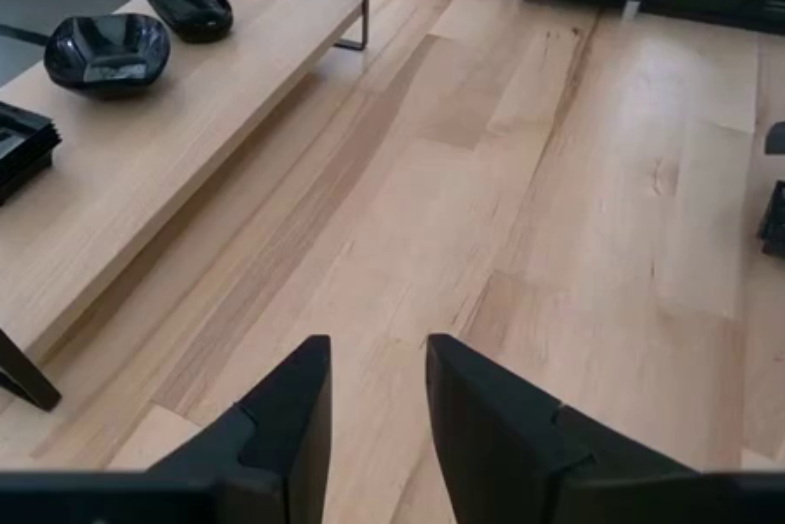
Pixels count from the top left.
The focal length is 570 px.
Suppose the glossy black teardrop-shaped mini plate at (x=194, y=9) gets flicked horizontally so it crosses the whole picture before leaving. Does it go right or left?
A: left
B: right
B
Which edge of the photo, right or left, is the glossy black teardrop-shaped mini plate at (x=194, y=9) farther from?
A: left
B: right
B
